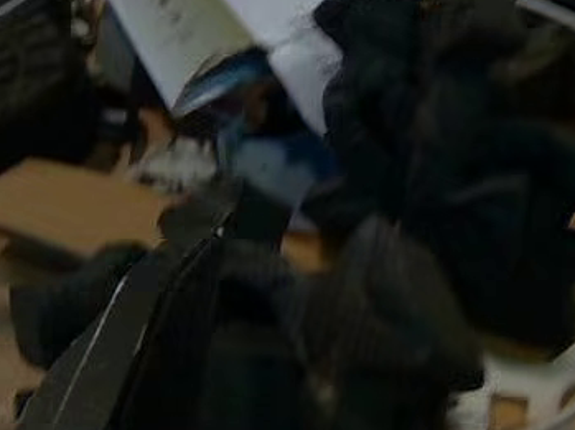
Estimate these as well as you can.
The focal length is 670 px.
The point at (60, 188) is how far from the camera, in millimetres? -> It's roughly 270 mm from the lens.
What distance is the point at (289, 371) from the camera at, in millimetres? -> About 139 mm.
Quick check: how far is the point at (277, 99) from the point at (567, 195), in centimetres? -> Straight line: 14.3 cm.
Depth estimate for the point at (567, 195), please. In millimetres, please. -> Roughly 181 mm.
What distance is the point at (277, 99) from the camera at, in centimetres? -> The depth is 28.9 cm.
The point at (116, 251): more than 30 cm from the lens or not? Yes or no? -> No
